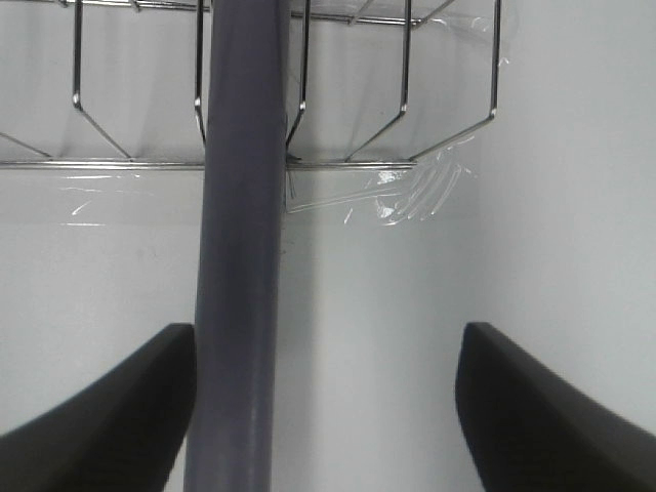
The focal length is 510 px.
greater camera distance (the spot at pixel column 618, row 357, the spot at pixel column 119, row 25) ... spot at pixel column 618, row 357
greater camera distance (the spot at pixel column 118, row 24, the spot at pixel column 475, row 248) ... spot at pixel column 475, row 248
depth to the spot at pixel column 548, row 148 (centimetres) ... 30
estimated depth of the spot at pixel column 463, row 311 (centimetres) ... 30
